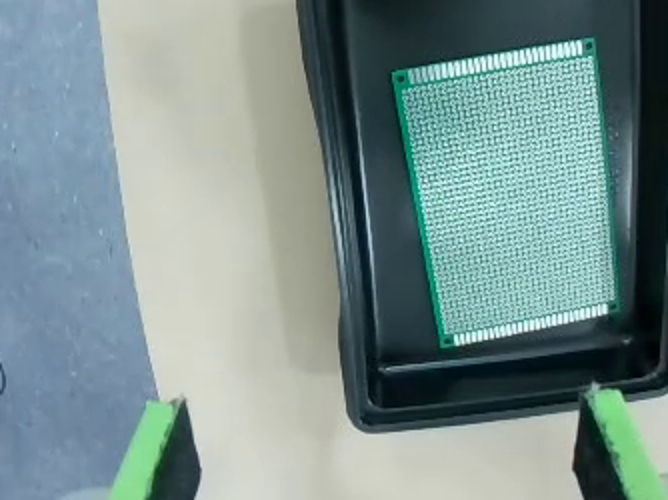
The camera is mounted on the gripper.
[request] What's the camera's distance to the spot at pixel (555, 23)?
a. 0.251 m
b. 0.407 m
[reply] a
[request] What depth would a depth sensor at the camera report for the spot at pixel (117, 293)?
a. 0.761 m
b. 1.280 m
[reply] b
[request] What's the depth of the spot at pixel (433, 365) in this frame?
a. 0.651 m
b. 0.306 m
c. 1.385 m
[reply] b
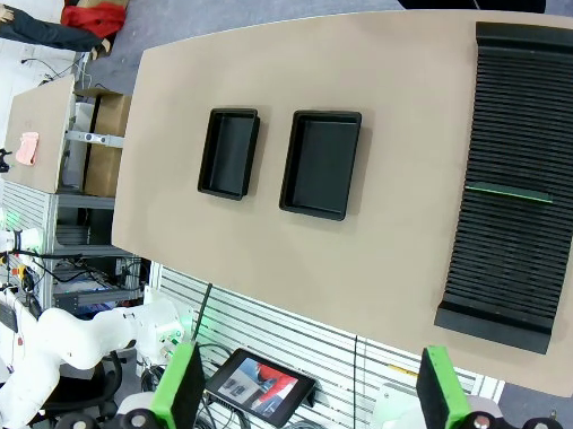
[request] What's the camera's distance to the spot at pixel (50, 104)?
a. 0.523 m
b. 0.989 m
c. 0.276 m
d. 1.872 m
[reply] d
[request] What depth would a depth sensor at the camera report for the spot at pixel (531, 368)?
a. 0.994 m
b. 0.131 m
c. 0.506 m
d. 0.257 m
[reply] c
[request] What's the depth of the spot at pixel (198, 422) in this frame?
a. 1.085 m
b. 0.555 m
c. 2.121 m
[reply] a
